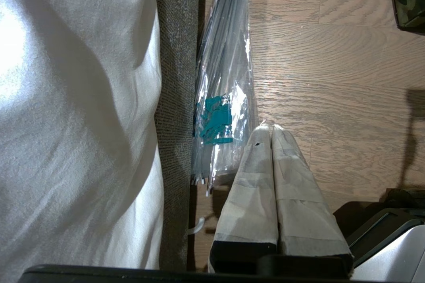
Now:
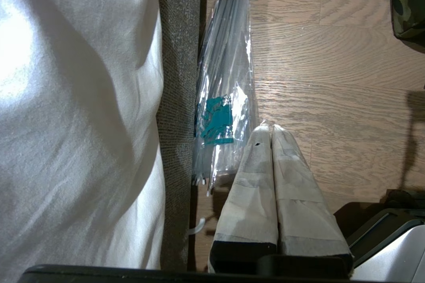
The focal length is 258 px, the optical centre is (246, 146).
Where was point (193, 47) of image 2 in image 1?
[192, 46]
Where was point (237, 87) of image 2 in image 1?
[236, 86]
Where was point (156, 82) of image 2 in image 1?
[154, 82]
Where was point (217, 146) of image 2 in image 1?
[216, 146]
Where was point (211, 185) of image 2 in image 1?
[210, 185]
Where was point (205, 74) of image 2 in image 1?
[204, 73]
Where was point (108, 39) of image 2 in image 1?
[104, 39]
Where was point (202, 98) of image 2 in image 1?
[201, 97]
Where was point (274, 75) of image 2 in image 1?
[273, 74]
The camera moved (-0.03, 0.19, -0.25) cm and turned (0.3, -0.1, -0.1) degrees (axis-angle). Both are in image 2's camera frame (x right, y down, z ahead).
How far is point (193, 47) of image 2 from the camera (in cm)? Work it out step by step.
Match in image 1: (192, 46)
Lens distortion: small
With the camera's turn undone = (192, 46) rotated by (-0.3, 0.1, 0.1) degrees = (193, 47)
Parallax in x = 193 − 193 = 0 px, too small to triangulate
Estimated depth ≈ 45.0 cm
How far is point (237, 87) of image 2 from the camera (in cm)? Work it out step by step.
Match in image 1: (236, 86)
Lens distortion: small
With the camera's turn undone = (236, 86) rotated by (-0.3, 0.1, 0.1) degrees = (237, 87)
Parallax in x = 237 − 237 = 0 px, too small to triangulate
Estimated depth ≈ 53.8 cm
